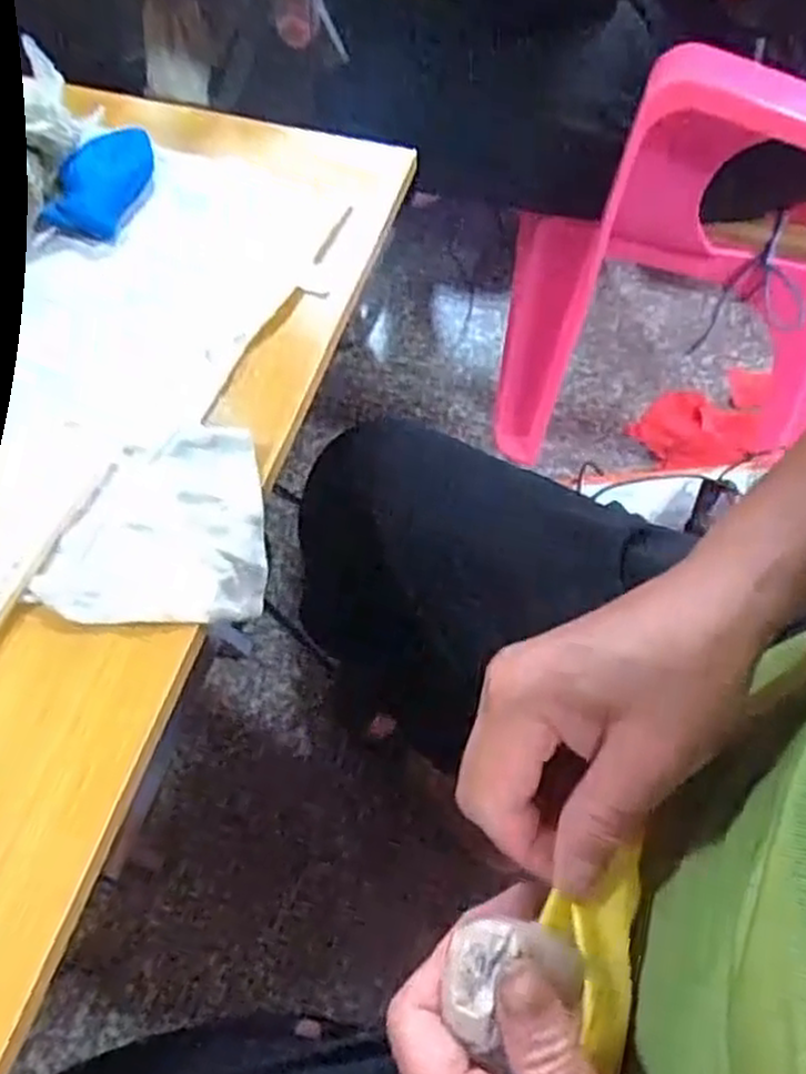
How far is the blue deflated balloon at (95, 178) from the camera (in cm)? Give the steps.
Edges: (130, 127), (79, 239)
Physical span ≈ 7.7 cm
Span in pixels = sqrt((130 - 79)^2 + (239 - 127)^2) = 123 px
Focal length ≈ 840 px
Distance from the camera = focal length * physical span / span in pixels = 840 * 7.7 / 123 = 52.6 cm
